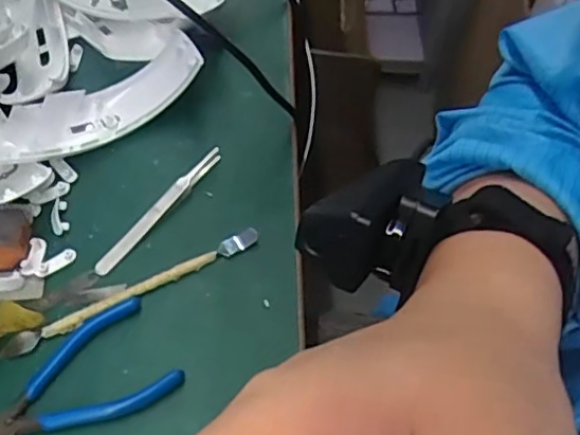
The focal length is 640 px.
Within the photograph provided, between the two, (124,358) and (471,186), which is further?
(124,358)

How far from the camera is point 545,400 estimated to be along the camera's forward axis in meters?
0.17

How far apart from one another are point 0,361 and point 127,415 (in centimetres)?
8.1

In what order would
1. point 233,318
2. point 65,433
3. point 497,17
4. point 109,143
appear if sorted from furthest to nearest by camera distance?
1. point 497,17
2. point 109,143
3. point 233,318
4. point 65,433

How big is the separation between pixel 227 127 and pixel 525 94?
7.93 inches

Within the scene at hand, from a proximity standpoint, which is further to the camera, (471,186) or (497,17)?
(497,17)

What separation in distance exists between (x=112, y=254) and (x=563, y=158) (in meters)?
0.26

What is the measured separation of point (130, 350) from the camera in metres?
0.38

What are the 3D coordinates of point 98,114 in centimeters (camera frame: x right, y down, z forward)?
(-13.7, -7.4, 44.9)

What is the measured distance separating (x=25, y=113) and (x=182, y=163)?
4.53 inches

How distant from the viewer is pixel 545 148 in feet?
0.92

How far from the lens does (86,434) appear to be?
1.129 ft

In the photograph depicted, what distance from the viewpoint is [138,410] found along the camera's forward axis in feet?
1.16

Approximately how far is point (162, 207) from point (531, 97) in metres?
0.23

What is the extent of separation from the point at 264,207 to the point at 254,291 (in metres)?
0.06

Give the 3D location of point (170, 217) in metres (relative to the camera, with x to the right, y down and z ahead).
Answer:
(-0.078, 0.000, 0.415)

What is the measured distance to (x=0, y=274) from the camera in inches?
15.15

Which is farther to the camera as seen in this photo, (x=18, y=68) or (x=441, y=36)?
(x=441, y=36)

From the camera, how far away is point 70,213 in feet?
1.35

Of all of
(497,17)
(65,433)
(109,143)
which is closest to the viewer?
(65,433)

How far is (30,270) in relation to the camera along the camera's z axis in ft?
1.27

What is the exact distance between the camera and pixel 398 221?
0.821 ft

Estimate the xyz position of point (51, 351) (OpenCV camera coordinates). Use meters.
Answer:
(-0.138, 0.078, 0.365)
